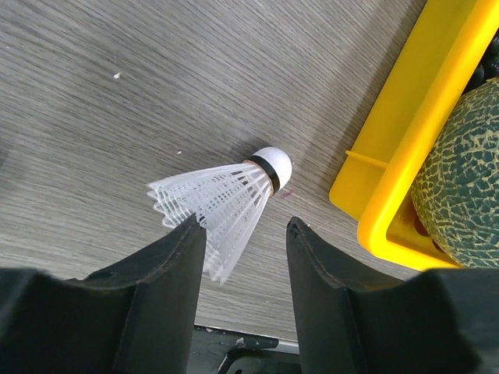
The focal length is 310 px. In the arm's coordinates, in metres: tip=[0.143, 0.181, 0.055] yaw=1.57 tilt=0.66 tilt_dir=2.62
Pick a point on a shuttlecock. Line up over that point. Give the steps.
Shuttlecock: pixel (228, 196)
Going straight down, the gripper lands at: (236, 214)
Gap right in the image ≈ -0.004 m
Gap up in the image ≈ 0.010 m
Image right, in the arm's axes = (cos(yaw), sin(yaw)) = (cos(1.57), sin(1.57)) = (0.001, 1.000)
Image up, in the arm's axes = (-sin(yaw), cos(yaw)) = (-1.000, 0.001)
Move = gap right * image right + gap up * image up = -0.004 * (0.001, 1.000) + 0.010 * (-1.000, 0.001) = (-0.010, -0.004) m
Goal = tip + move = (0.143, 0.181) + (-0.010, -0.004) = (0.133, 0.177) m
Distance to move = sqrt((-0.010)^2 + (-0.004)^2) = 0.011 m
Lined up already (within 0.02 m)? 0.011 < 0.02, so yes
